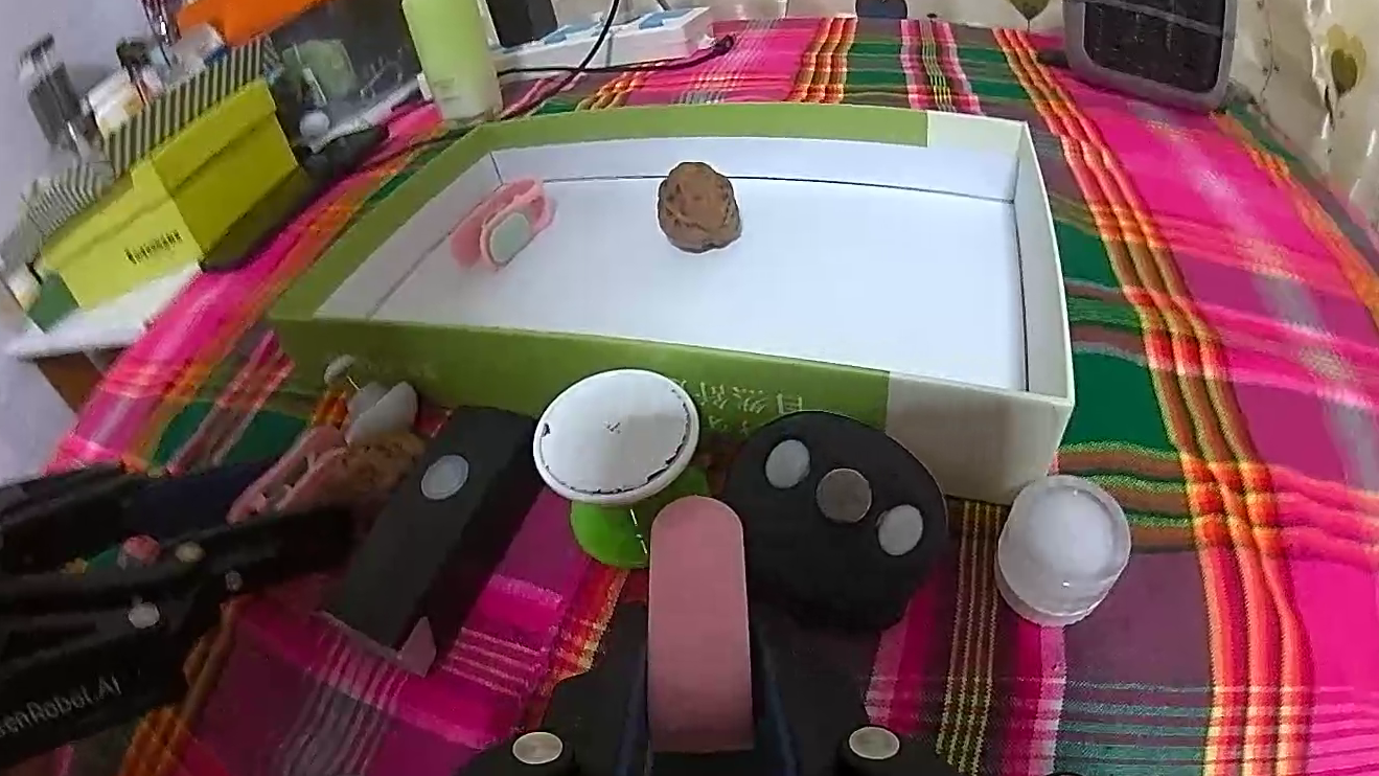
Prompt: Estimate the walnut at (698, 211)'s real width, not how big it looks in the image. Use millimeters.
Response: 26 millimeters

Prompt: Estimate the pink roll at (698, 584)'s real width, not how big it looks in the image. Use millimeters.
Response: 17 millimeters

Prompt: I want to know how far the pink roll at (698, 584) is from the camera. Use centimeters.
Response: 11.4 centimeters

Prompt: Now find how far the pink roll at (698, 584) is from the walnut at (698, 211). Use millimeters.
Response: 137 millimeters

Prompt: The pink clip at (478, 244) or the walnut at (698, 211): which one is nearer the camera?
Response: The walnut

